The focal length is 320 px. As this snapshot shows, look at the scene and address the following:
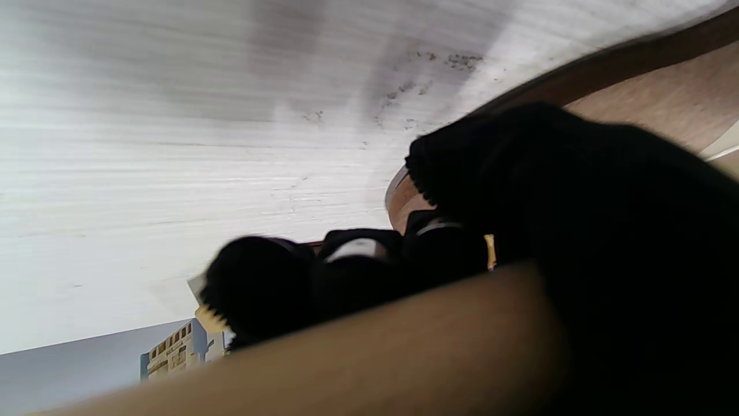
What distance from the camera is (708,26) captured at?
12.7 centimetres

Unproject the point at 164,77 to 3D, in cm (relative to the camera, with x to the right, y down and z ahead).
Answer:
(-5.6, -3.4, 8.3)

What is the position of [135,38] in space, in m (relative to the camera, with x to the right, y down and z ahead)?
(-0.056, -0.039, 0.073)

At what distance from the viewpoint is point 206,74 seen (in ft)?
0.281

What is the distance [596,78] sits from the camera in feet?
0.427

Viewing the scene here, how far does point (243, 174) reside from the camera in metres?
0.128

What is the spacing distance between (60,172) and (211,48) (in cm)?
6.9

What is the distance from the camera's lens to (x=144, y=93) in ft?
0.278

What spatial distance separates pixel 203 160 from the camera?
4.45 inches

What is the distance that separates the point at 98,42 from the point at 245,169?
0.196 ft

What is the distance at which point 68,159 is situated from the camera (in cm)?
9.6

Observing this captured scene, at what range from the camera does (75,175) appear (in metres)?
0.102

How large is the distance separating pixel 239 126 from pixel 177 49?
0.099 feet

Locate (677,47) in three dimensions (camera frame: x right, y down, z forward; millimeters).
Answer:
(125, -66, 129)

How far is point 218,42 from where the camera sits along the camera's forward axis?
79mm

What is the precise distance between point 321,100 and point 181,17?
0.044m
